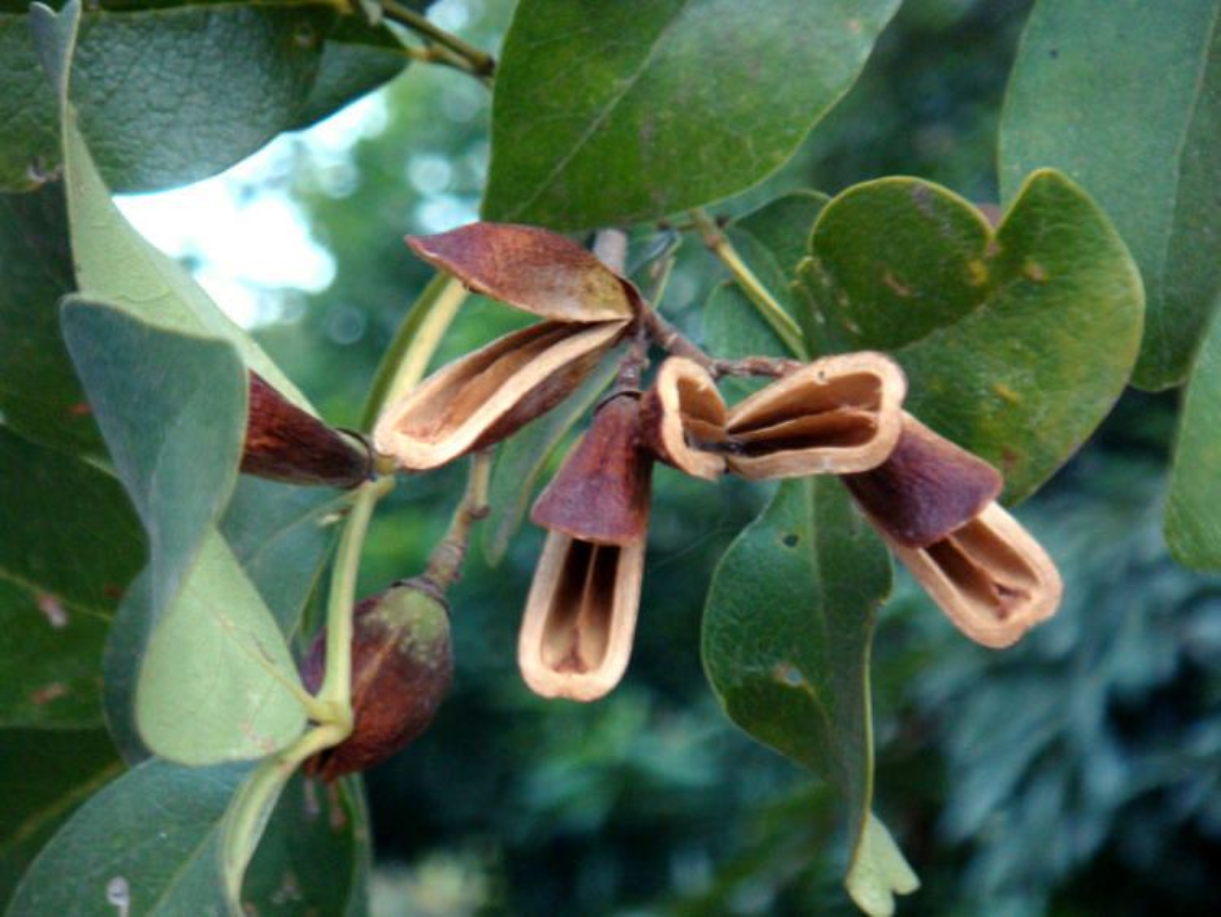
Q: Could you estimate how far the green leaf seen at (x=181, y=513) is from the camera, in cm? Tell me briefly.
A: About 32.1 centimetres.
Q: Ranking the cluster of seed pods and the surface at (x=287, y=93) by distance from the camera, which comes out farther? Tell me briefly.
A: Probably the surface at (x=287, y=93).
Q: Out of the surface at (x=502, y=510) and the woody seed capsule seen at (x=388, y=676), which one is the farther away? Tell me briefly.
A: the surface at (x=502, y=510)
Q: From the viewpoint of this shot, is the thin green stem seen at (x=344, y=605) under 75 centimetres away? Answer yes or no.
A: yes
